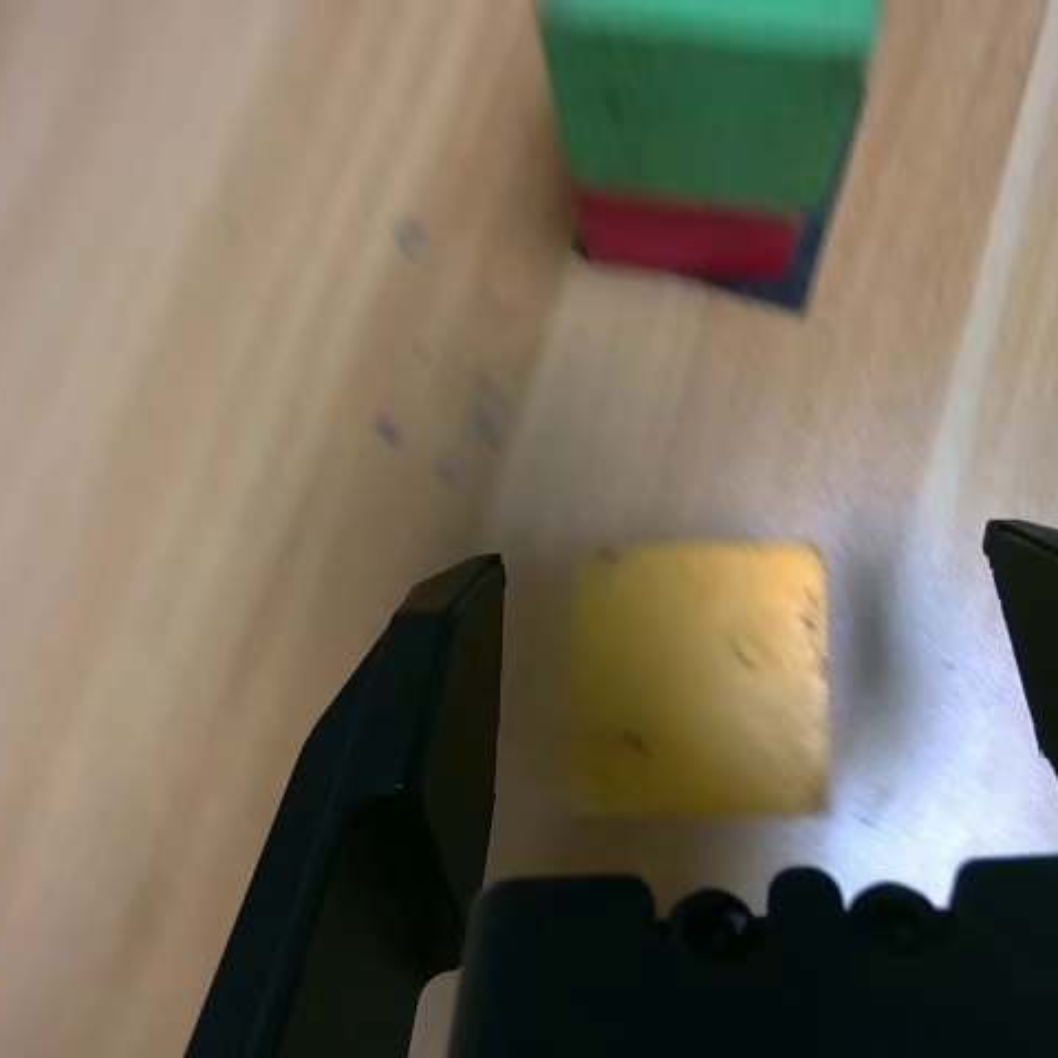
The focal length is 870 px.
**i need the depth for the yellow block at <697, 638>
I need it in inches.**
Roughly 5.2 in.

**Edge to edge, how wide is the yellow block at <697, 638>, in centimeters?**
Roughly 3.8 cm.

